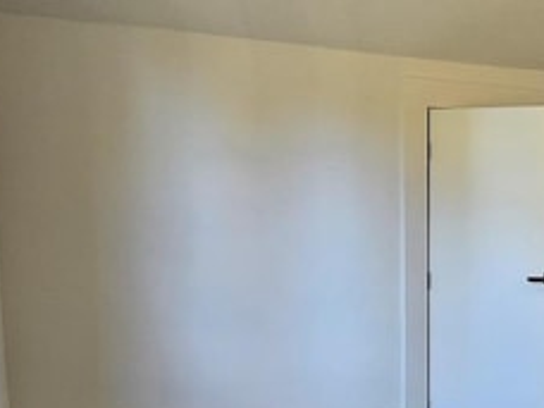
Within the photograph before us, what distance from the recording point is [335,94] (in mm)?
3354

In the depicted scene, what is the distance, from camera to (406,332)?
3.48 meters

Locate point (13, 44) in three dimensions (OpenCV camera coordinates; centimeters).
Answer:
(-94, -60, 302)

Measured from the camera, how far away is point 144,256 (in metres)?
3.15

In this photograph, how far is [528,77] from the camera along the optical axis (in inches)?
146

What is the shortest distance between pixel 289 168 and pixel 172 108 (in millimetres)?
563

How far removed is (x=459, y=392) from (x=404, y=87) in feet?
5.46

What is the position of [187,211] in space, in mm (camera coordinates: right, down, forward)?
(-341, 39, 3186)

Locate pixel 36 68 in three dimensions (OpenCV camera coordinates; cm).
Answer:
(-87, -52, 304)

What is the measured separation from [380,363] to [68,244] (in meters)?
1.55

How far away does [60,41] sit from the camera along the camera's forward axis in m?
3.06

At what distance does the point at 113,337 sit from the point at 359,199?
4.18 ft

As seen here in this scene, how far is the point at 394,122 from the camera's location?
3.43 meters

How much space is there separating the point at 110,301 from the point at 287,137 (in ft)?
3.48

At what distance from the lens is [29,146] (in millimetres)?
3040

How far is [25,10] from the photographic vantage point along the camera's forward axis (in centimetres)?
300

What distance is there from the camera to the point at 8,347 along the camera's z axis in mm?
3039

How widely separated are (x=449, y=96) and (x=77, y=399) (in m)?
2.28
